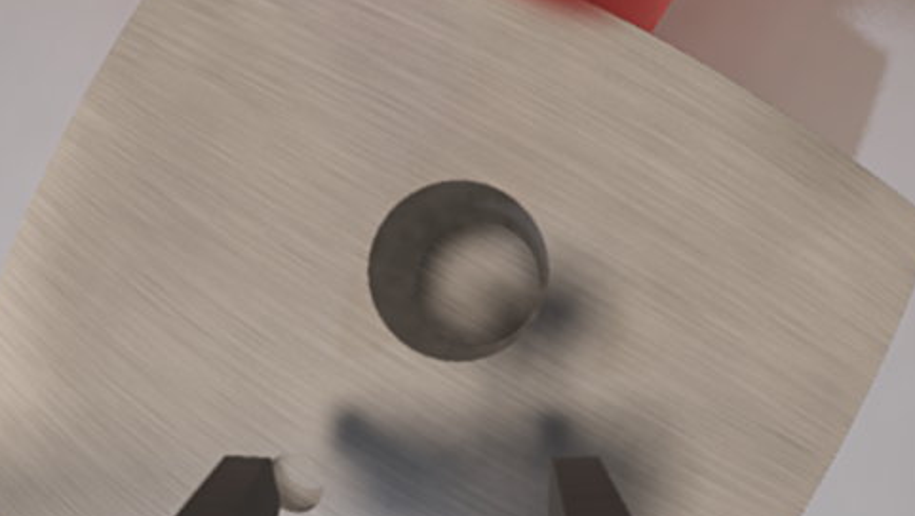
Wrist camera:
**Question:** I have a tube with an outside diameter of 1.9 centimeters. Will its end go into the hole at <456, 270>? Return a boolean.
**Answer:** true

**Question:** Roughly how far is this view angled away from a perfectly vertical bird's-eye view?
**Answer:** 8°

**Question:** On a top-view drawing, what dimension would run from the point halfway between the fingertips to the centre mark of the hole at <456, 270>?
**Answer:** 3.5 centimeters

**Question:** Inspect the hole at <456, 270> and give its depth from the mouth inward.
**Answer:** 5.5 centimeters

